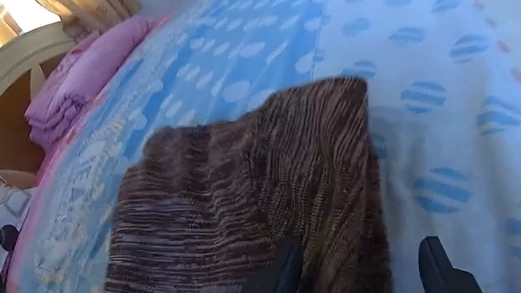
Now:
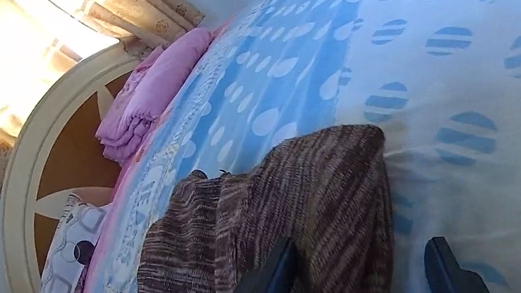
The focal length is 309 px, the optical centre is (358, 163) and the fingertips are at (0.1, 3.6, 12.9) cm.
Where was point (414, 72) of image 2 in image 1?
[381, 54]
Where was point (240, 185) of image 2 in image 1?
[238, 126]
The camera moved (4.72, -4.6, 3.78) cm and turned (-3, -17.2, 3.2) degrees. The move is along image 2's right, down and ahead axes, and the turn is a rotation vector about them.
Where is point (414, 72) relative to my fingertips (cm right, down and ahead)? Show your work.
Same point in image 1: (381, 54)
Lens distortion: small
Corrected for the turn = (381, 54) rotated by (3, 17.2, -3.2) degrees = (474, 23)
Shift in x = 474 - 414 = 60 px
Pixels from centre = 474 - 358 = 116 px
Depth = (focal length × move right - pixels from centre × move ahead) / shift = (309 × 4.72 - 116 × 3.78) / 60 = (1458.48 - 438.48) / 60 = 1020 / 60 = 17.0 cm
Right of the camera ≈ 3.2 cm
Down from the camera ≈ -5.2 cm
From the fingertips = (right, down, depth) - fingertips = (3.2, -5.2, 17.0) - (0.1, 3.6, 12.9) = (3.1, -8.8, 4.1) cm
If I closed now, would that point be between the fingertips? no
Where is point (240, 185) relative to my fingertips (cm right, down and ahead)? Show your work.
Same point in image 1: (238, 126)
Lens distortion: small
Corrected for the turn = (238, 126) rotated by (3, 17.2, -3.2) degrees = (334, 116)
Shift in x = 334 - 240 = 94 px
Pixels from centre = 334 - 358 = -24 px
Depth = (focal length × move right - pixels from centre × move ahead) / shift = (309 × 4.72 - (-24) × 3.78) / 94 = (1458.48 - (-90.72)) / 94 = 1549.2 / 94 = 16.5 cm
Right of the camera ≈ -6.7 cm
Down from the camera ≈ 1.2 cm
From the fingertips = (right, down, depth) - fingertips = (-6.7, 1.2, 16.5) - (0.1, 3.6, 12.9) = (-6.8, -2.4, 3.6) cm
If I closed now, would that point be between the fingertips? no
